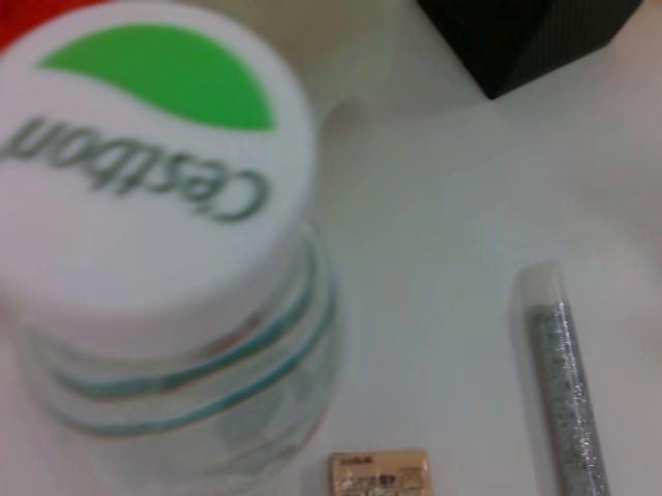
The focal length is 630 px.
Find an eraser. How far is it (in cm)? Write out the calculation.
Pixel: (378, 476)
Edge pixels: (329, 472), (429, 472)
Size in the image = 429 - 329 = 100 px
Physical size: about 3.3 cm
Distance from the camera = focal length * physical size / size in the image = 630 * 3.3 / 100 = 20.8 cm
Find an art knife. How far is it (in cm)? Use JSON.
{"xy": [564, 393], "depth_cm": 22.6}
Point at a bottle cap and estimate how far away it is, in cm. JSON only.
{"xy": [136, 155], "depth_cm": 5.5}
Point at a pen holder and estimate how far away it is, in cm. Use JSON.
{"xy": [528, 31], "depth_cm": 23.9}
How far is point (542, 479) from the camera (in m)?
0.221
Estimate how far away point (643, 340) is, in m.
0.244
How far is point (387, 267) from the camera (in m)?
0.244
